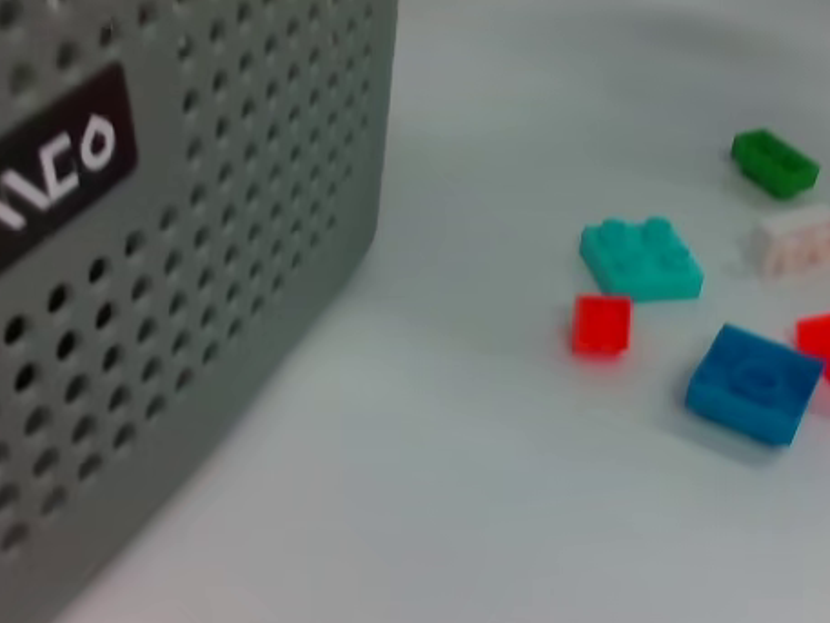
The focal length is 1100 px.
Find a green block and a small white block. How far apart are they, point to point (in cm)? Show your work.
Green block: at (769, 162), depth ≈ 41.0 cm
Small white block: at (798, 240), depth ≈ 37.2 cm
Difference across the image ≈ 3.2 cm
Depth difference = 41.0 - 37.2 = 3.8 cm
Distance = √(difference across the image² + depth difference²) = √(3.2² + 3.8²) = 5.0 cm
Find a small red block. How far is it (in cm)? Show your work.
Position in the image: (600, 316)
Opposite edges: (602, 296), (602, 355)
Span in pixels = 355 - 296 = 59 px
Actual span ≈ 1.7 cm
Depth = focal length · actual span / span in pixels = 1100 · 1.7 / 59 = 31.7 cm
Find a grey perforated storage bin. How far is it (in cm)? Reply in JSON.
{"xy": [164, 53], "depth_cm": 19.9}
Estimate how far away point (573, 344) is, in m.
0.332
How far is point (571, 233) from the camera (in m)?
0.380
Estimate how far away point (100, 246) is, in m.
0.199
